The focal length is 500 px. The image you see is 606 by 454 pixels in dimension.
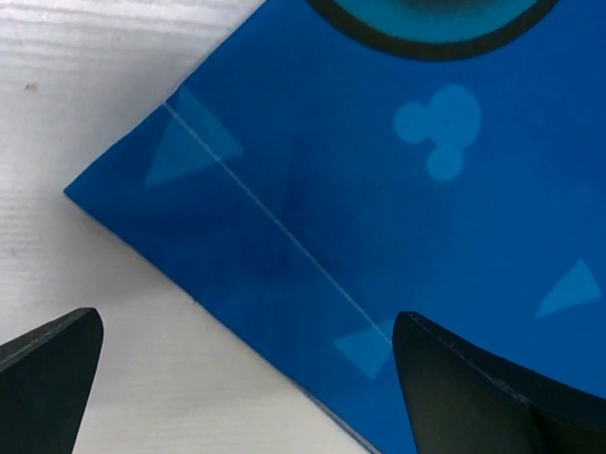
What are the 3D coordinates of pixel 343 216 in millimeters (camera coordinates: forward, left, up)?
(194, -15, 4)

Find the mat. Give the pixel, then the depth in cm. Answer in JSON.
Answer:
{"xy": [422, 179], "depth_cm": 20.0}

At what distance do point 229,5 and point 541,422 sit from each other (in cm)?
14.5

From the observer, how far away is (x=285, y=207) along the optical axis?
7.31 inches

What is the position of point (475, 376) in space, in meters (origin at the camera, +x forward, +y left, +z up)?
(0.093, -0.032, -0.028)

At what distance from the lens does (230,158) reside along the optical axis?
0.570ft

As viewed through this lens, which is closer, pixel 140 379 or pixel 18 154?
pixel 18 154

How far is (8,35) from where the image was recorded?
144 mm

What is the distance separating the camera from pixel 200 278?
18.4 cm

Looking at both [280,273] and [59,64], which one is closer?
[59,64]

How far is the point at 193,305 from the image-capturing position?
188 mm

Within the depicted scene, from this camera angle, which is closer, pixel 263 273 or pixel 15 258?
pixel 15 258

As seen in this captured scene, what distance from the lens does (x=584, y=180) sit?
0.733 ft

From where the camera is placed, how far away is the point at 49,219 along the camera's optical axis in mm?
162

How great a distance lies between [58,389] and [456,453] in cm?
9.1

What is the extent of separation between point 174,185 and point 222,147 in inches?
0.83

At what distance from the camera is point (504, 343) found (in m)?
0.241

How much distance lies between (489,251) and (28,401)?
0.186 metres
